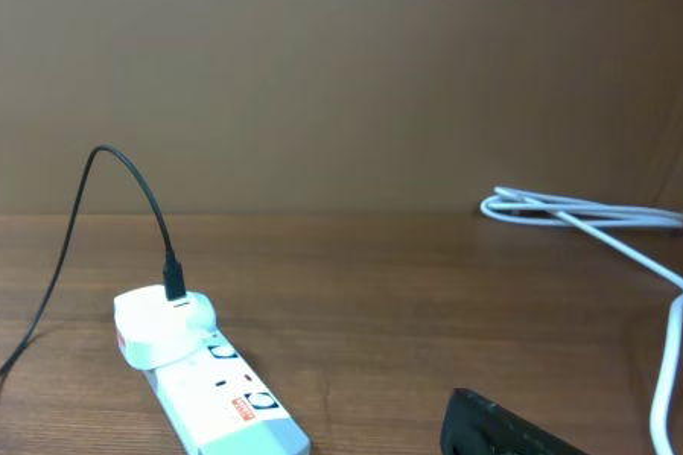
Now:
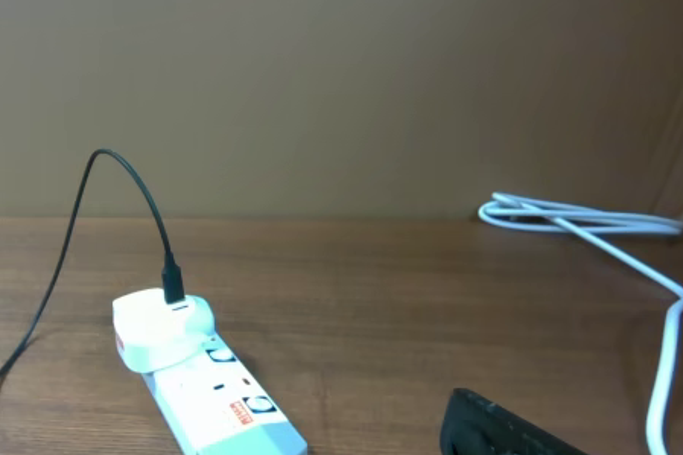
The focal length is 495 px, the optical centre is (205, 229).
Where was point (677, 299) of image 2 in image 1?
[681, 292]
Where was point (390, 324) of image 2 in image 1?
[392, 320]
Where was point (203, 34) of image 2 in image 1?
[202, 29]
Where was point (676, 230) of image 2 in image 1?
[679, 223]
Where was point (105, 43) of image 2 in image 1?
[105, 39]
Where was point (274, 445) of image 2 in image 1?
[276, 441]
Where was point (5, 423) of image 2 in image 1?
[7, 421]
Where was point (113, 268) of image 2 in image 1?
[114, 265]
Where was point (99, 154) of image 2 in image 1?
[99, 151]
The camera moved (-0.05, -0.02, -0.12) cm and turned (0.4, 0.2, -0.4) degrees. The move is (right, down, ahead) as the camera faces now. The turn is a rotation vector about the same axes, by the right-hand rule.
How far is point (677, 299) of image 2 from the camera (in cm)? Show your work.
Match in image 1: (681, 292)
Lens distortion: small
With the camera's turn undone = (681, 292) rotated by (-0.4, -0.2, 0.4) degrees = (678, 299)
Shift in x = 678 - 677 = 1 px, too small to triangulate
Depth by eye ~ 46.0 cm
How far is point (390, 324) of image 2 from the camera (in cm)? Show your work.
Match in image 1: (392, 320)
Lens distortion: small
With the camera's turn undone = (392, 320) rotated by (-0.4, -0.2, 0.4) degrees = (390, 325)
Shift in y = 325 - 324 = 1 px, too small to triangulate
Depth by eye ~ 43.2 cm
